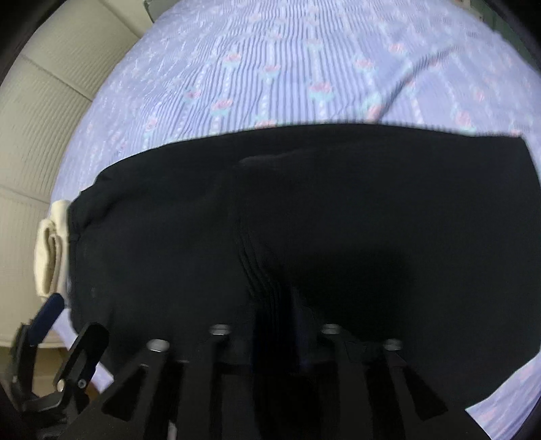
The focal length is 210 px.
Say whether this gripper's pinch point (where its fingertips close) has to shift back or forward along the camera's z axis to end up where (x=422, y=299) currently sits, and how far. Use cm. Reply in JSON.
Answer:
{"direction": "back", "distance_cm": 2.6}

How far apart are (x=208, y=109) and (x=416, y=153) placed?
18.7 cm

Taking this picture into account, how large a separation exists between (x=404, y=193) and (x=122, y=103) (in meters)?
0.467

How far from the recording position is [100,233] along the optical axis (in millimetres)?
199

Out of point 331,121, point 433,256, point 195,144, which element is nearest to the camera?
point 433,256

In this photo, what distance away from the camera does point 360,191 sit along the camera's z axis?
0.426ft

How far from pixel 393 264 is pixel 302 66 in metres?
0.186

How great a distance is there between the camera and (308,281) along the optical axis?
4.89 inches

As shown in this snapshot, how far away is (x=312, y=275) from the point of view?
4.91 inches

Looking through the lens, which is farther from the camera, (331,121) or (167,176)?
(167,176)

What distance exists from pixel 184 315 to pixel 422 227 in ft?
0.611

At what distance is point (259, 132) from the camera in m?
0.153

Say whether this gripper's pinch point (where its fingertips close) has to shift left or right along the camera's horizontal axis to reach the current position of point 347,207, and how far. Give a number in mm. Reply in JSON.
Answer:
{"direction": "right", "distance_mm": 49}

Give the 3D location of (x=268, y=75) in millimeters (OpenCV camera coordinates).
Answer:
(-4, -148, 159)

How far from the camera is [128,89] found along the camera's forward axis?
28.1cm

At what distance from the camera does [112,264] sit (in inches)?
7.22

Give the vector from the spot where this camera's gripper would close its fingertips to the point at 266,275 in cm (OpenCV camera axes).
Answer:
(-0.5, -0.8, 0.3)

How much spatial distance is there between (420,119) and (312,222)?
12.3 cm

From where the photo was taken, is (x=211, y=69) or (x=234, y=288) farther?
(x=211, y=69)

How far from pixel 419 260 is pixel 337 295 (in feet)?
0.197

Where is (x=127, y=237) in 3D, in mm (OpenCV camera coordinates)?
(-151, 7, 180)

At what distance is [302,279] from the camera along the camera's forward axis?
0.125 meters

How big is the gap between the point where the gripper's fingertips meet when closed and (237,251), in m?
0.036

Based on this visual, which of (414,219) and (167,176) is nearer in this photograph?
(414,219)

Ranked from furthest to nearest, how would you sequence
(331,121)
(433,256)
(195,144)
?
(195,144) → (331,121) → (433,256)

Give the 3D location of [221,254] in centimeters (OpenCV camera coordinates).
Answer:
(-3.6, 1.7, 14.6)

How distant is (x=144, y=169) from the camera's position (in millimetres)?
181
